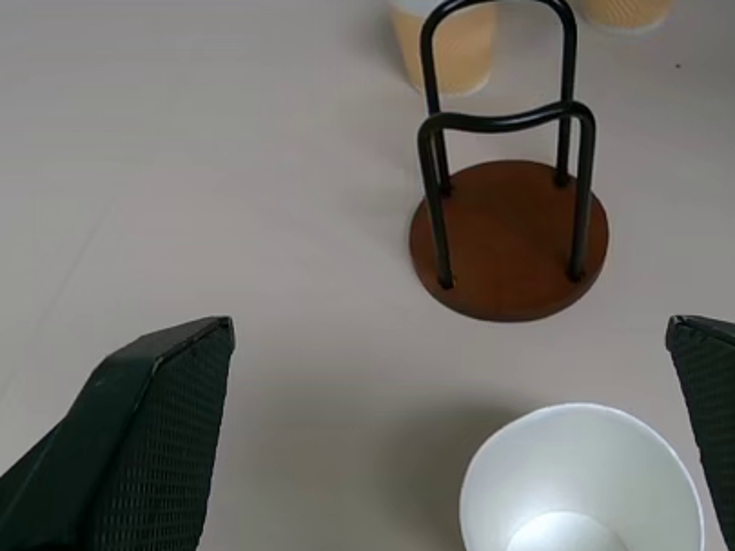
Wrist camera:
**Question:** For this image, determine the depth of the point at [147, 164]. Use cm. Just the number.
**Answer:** 45.7

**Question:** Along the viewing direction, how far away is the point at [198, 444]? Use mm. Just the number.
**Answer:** 87

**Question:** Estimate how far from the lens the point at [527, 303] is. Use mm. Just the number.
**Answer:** 343

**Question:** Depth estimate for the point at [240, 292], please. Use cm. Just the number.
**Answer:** 38.4

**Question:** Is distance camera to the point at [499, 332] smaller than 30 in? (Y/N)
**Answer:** Y

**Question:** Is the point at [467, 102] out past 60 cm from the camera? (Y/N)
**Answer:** N

